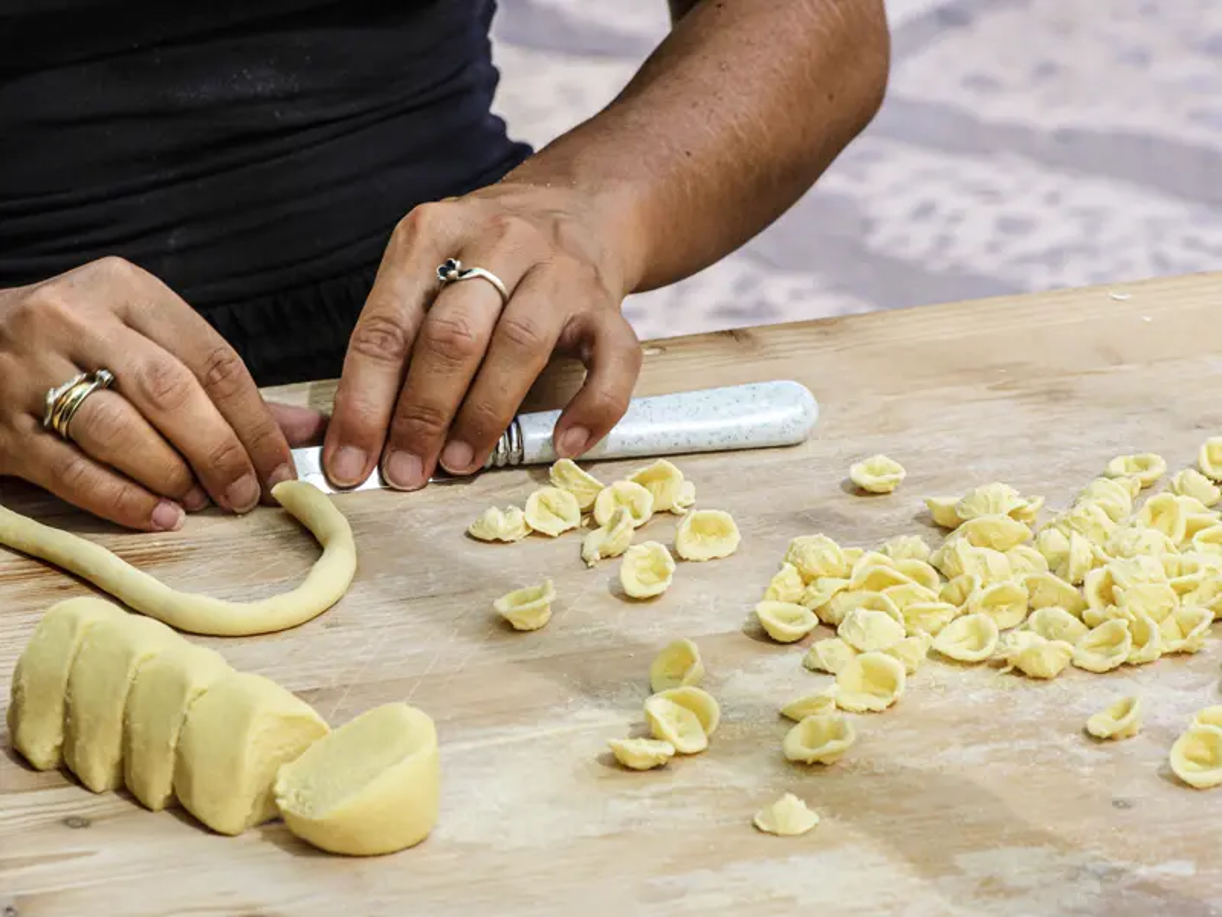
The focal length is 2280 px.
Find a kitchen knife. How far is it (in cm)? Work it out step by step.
Position in the image: (646, 431)
Opposite edges: (298, 473), (816, 408)
Span in the image = √((816 - 298)² + (473 - 408)²) = 522 px
Real span ≈ 20.4 cm
Depth = focal length × real span / span in the image = 2280 × 20.4 / 522 = 89.1 cm
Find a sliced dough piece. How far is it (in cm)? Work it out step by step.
Position in the image: (107, 696)
Opposite edges: (81, 781), (130, 615)
Span in the image = √((130 - 81)² + (781 - 615)²) = 173 px
Real span ≈ 5.5 cm
Depth = focal length × real span / span in the image = 2280 × 5.5 / 173 = 72.5 cm
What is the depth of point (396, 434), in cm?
87.7
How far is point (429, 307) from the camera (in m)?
0.885
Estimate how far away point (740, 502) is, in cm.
86.5
